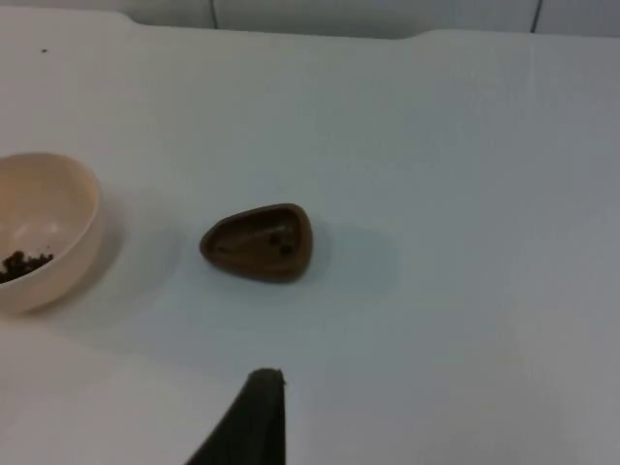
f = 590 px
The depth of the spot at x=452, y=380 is 41.9 centimetres.
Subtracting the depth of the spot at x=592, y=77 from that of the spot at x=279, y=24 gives 12.1 centimetres.
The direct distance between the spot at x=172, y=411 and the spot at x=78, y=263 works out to 13.5 centimetres.
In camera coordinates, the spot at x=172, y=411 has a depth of 41.8 centimetres.
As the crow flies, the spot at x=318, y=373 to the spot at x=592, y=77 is 45.5 centimetres.
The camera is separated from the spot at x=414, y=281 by 47.7 centimetres.
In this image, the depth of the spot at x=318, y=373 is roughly 42.9 centimetres.
